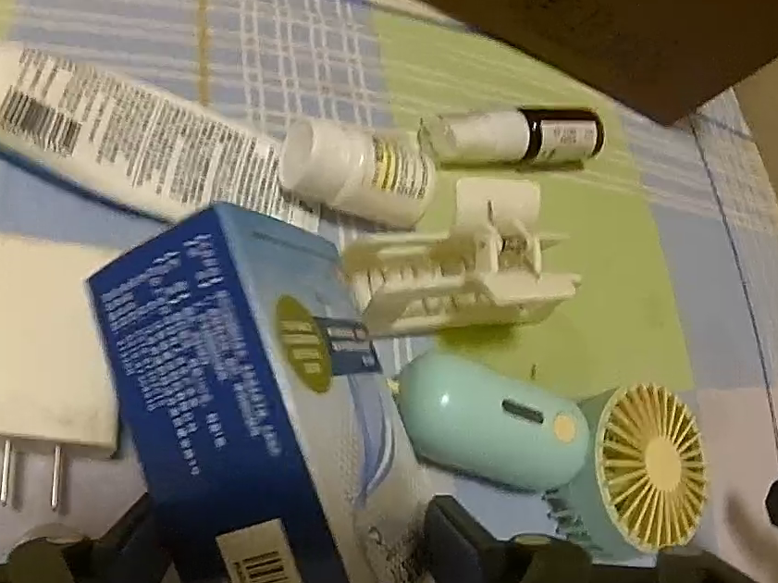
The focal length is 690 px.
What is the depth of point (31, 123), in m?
0.181
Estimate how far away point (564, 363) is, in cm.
25.9
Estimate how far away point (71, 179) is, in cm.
19.3
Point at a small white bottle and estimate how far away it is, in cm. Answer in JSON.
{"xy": [376, 176], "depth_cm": 21.4}
